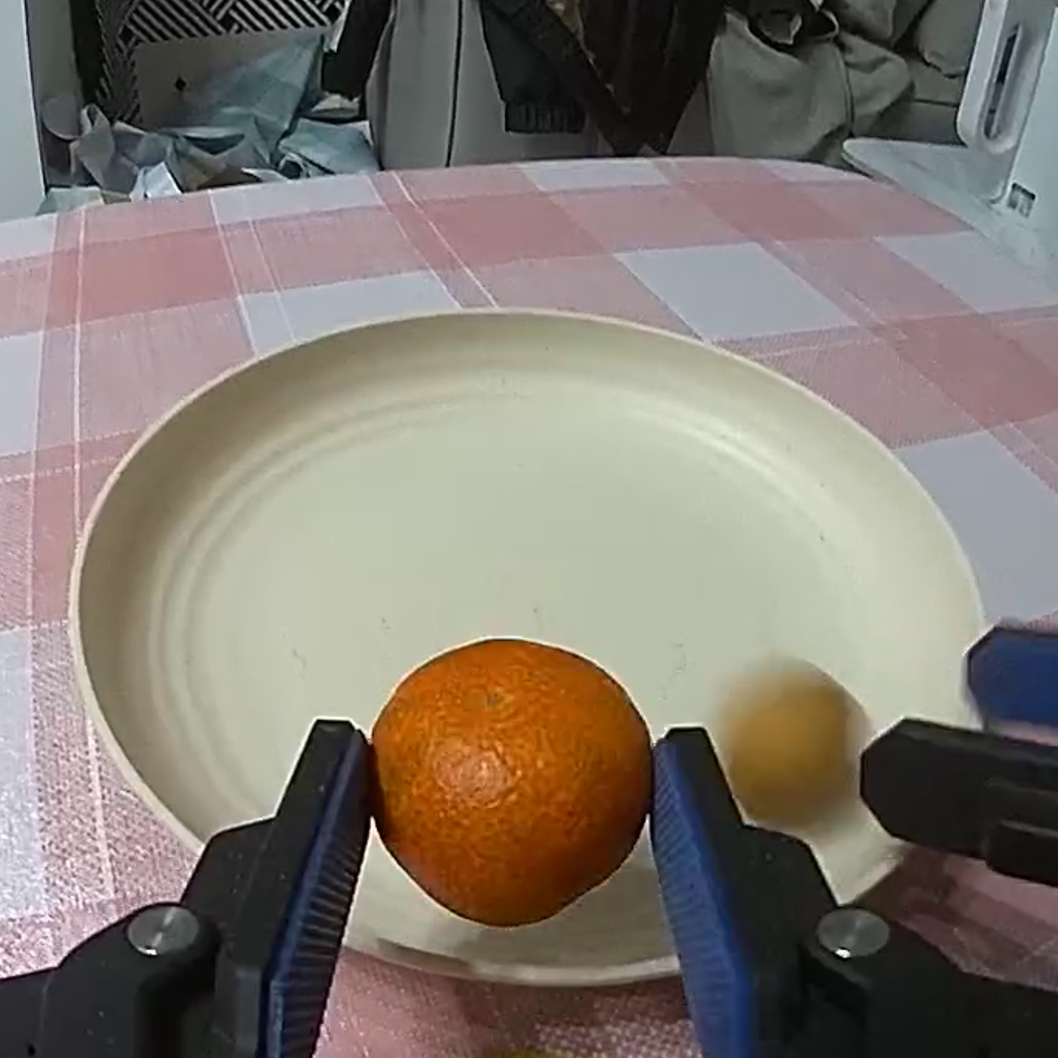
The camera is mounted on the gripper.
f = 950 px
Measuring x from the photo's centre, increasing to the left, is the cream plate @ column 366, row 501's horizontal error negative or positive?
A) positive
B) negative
A)

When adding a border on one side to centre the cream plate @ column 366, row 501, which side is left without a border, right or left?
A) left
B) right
B)

